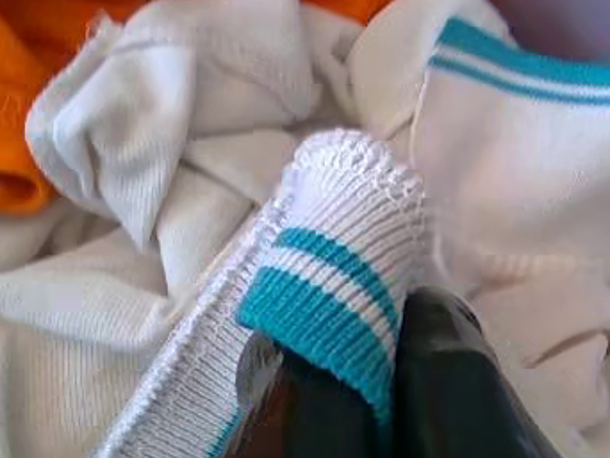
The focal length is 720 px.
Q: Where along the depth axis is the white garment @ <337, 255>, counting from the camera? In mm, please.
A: 73
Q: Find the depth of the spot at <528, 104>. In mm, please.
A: 159
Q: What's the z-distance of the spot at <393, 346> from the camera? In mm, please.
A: 71
